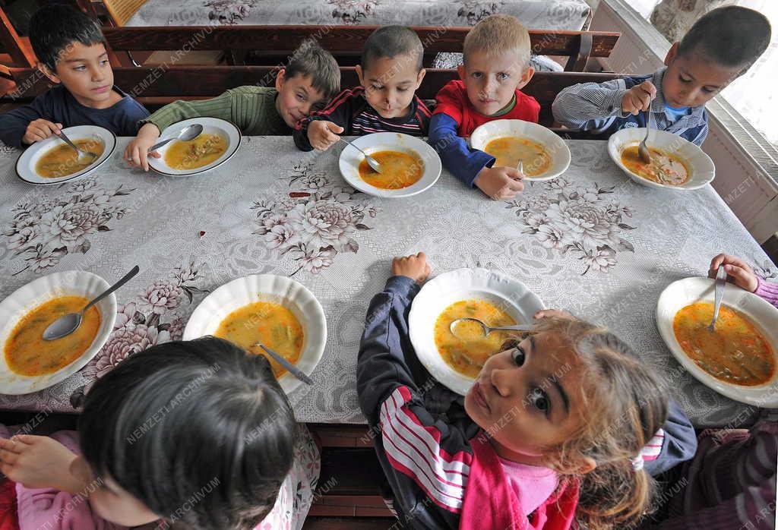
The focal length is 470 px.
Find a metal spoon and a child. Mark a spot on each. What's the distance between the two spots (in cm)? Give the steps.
Metal spoon: at (76, 318), depth ≈ 72.9 cm
Child: at (675, 81), depth ≈ 111.9 cm
Difference across the image ≈ 128.1 cm
Depth difference = 111.9 - 72.9 = 39.0 cm
Straight-line distance = √(difference across the image² + depth difference²) = √(128.1² + 39.0²) = 133.9 cm
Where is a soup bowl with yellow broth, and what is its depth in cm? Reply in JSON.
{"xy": [266, 321], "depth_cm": 74.0}
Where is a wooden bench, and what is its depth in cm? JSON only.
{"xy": [261, 75], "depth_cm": 122.9}
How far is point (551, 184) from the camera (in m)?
0.97
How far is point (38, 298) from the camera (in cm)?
75.2
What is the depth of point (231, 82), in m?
1.23
